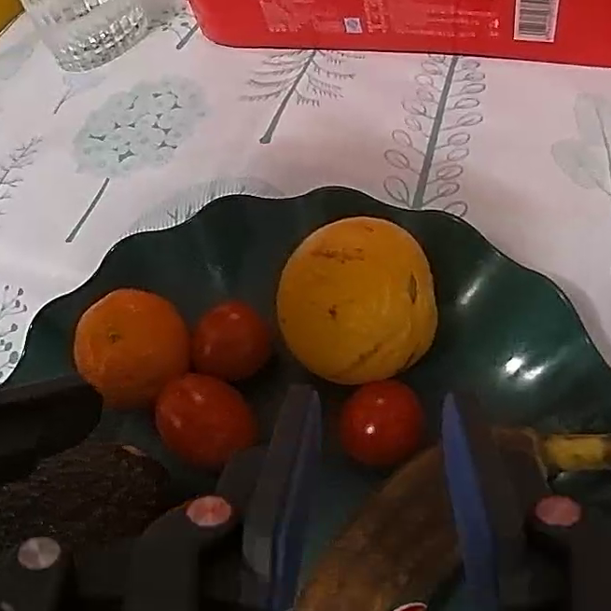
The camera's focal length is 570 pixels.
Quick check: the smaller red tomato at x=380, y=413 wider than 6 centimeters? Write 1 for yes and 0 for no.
0
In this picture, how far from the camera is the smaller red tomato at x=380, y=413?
17 centimeters.
